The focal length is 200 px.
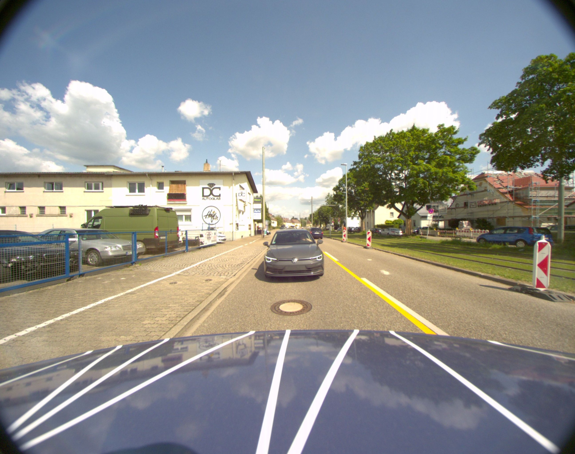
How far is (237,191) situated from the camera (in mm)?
21813

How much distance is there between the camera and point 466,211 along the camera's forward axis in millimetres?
33484

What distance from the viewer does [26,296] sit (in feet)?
15.2

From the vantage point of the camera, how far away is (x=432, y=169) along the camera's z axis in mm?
21480

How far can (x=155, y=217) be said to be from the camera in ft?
33.8

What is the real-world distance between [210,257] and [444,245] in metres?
18.4

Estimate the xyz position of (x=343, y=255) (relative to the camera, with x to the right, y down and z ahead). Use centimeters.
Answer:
(304, 142, 1107)

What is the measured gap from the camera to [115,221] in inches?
406

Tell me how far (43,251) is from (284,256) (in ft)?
19.0

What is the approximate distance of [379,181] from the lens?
1018 inches

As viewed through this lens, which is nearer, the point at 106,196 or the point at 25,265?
the point at 25,265

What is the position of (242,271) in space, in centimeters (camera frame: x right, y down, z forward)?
(-172, 157, 755)

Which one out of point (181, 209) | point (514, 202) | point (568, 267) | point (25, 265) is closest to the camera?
point (25, 265)

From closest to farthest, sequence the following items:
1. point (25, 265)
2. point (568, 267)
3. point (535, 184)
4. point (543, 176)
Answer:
point (25, 265) → point (568, 267) → point (543, 176) → point (535, 184)

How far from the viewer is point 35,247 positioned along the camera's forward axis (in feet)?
15.2

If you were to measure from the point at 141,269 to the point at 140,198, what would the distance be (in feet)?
58.2

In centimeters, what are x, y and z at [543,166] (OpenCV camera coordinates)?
(1645, -404, 1305)

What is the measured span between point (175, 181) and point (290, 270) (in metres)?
22.0

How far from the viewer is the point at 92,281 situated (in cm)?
593

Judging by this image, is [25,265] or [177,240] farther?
[177,240]

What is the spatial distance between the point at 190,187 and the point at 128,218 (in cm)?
1209

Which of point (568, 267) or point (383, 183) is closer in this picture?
point (568, 267)

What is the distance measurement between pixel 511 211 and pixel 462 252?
23498mm
